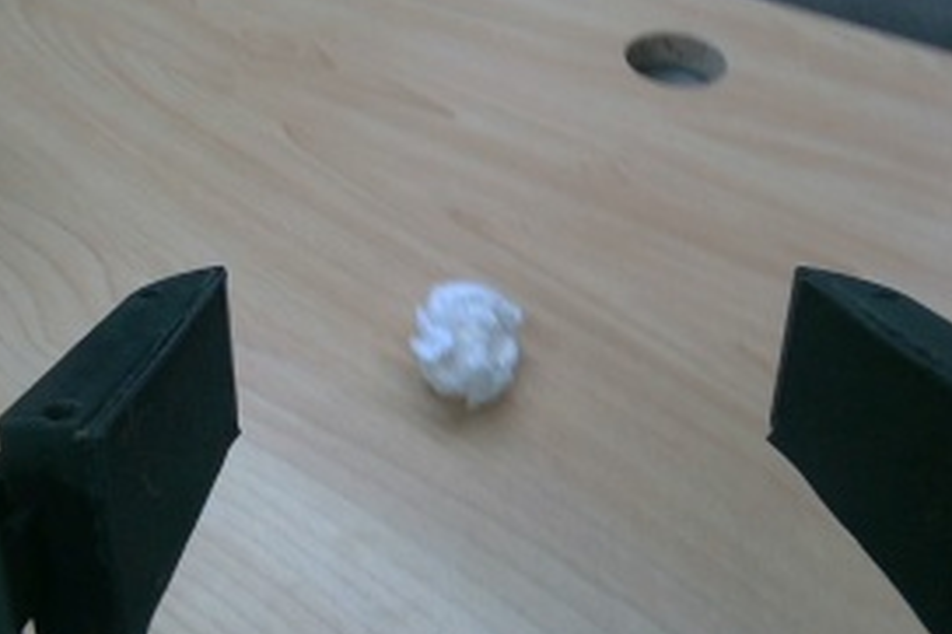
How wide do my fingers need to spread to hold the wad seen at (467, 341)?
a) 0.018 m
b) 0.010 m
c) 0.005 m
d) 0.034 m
d
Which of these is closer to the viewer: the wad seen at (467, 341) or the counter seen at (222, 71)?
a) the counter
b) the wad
b
